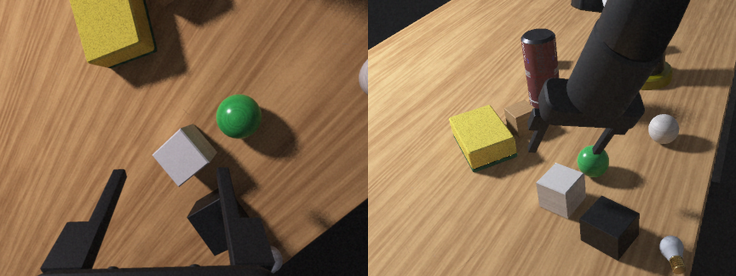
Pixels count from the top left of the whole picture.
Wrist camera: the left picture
Question: is the ball located at x=239, y=116 nearer to camera compared to the sponge located at x=114, y=30
Answer: yes

Question: Is the surface at x=166, y=92 further back in the scene than the block located at x=184, y=154?
Answer: yes

Question: If I'm looking through this camera, how far away is the surface at x=119, y=144? Use a full sentence.
Answer: The range from the camera to the surface at x=119, y=144 is 26.8 centimeters.

Question: Give me the direct distance from the block located at x=184, y=154 to the ball located at x=239, y=116. Use a full sentence.
Answer: Measured point to point, the block located at x=184, y=154 and the ball located at x=239, y=116 are 6.2 centimeters apart.

